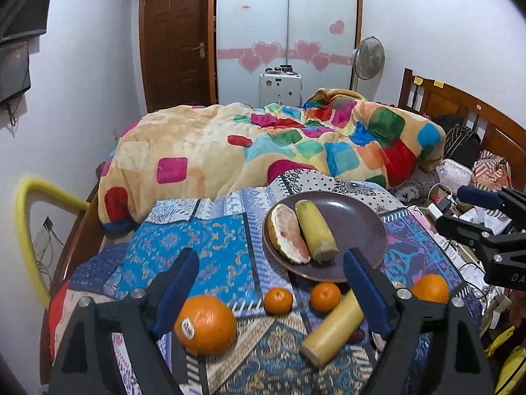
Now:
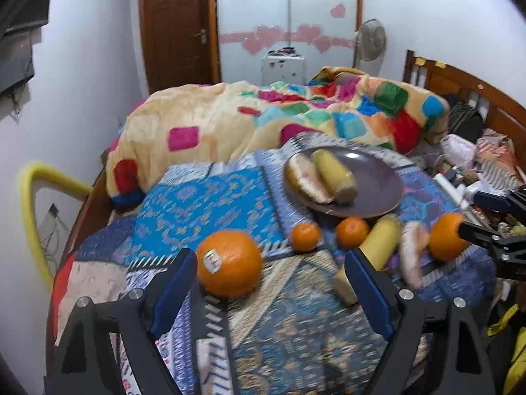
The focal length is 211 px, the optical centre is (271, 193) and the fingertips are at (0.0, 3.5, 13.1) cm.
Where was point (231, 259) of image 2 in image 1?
[205, 328]
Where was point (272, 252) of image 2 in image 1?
[247, 311]
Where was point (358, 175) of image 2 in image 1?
[339, 231]
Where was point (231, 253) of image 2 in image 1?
[205, 323]
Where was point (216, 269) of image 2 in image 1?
[192, 337]
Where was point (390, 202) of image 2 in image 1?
[371, 259]
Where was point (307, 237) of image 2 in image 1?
[280, 303]
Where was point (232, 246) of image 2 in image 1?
[207, 315]
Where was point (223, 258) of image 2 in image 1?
[197, 328]
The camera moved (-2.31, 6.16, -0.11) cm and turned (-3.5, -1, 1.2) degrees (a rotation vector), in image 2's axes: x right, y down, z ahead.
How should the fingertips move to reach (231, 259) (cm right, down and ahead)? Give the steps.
Match in image 1: (205, 328)
Lens distortion: too large to triangulate
Depth ≈ 17.0 cm
Right of the camera ≈ -3.4 cm
Down from the camera ≈ 5.5 cm
From the fingertips = (right, down, depth) - fingertips = (-3.4, 5.5, 17.0) - (0.0, 3.5, 13.1) = (-3.4, 2.0, 3.9) cm
Between the fingers? no
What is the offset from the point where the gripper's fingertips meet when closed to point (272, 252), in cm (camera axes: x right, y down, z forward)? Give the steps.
Match in image 1: (247, 311)
Lens distortion: too large to triangulate
Depth ≈ 23.2 cm
Right of the camera = (x - centre x) * depth / focal length = (272 - 271) * 23.2 / 211 = 0.1 cm
Down from the camera = (y - centre y) * depth / focal length = (252 - 193) * 23.2 / 211 = 6.5 cm
From the fingertips = (right, down, depth) - fingertips = (0.1, 6.5, 23.2) - (0.0, 3.5, 13.1) = (0.1, 3.0, 10.1) cm
Between the fingers? no
